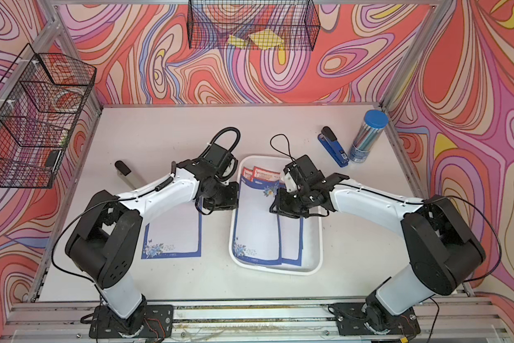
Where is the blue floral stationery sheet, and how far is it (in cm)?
(170, 234), 89.6 cm
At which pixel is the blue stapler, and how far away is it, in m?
(337, 150), 1.047 m
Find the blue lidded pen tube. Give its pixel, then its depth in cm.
(375, 120), 92.6 cm
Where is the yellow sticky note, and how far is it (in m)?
(265, 38), 0.926 m
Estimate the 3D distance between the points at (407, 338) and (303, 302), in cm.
24.7
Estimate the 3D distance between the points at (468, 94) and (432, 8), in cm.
30.2
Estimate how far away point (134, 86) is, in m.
1.20
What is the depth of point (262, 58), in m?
1.12
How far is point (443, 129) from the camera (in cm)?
93.6
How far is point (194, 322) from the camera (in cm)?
75.8
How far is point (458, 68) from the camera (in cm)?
86.9
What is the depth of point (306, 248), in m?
0.86
